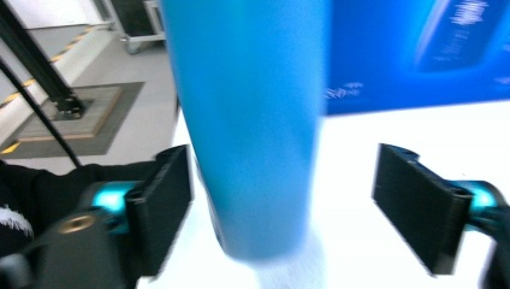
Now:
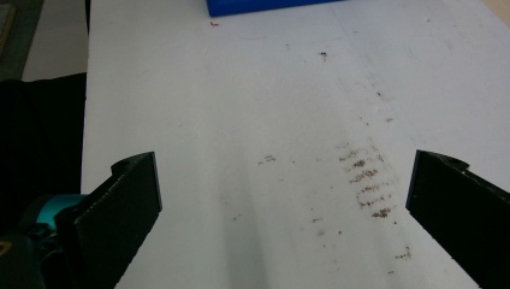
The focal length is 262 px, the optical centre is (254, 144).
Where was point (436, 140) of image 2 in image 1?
out of view
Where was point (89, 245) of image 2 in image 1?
on the gripper
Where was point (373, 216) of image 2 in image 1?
out of view
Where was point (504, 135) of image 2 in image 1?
out of view
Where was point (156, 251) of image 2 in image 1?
out of view
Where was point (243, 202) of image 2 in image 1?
out of view
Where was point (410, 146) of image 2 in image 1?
out of view
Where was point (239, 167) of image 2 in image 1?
out of view
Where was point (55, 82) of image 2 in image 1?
[133, 169]
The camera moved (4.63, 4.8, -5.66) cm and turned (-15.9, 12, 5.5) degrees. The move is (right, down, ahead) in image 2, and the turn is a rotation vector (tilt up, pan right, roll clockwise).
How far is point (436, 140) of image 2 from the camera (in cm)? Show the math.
In image 1: out of view, so can't triangulate
Depth by eye ≈ 24.8 cm
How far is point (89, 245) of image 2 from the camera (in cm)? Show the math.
In image 1: it moves with the camera, so can't triangulate
Depth by eye ≈ 6.0 cm
